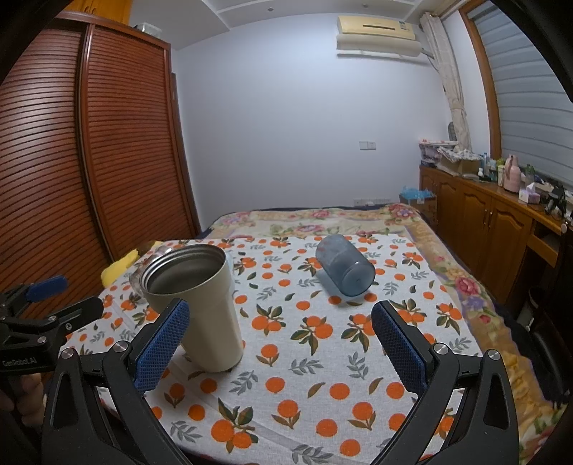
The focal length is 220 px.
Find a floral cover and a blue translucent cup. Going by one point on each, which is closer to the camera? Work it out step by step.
Floral cover: at (322, 218), depth ≈ 138.3 cm
Blue translucent cup: at (345, 266), depth ≈ 30.3 cm
Depths: 30.3 < 138.3
Closer to the camera: blue translucent cup
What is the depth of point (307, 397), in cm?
18.2
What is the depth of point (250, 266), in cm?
43.3
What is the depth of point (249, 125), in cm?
205.0
